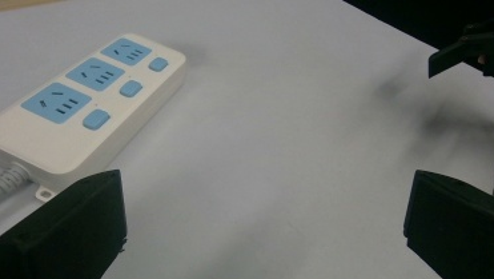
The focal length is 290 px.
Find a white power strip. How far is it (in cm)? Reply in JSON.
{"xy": [81, 106], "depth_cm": 21.1}
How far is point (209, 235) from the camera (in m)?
0.205
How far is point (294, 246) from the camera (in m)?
0.214
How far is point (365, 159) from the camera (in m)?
0.288
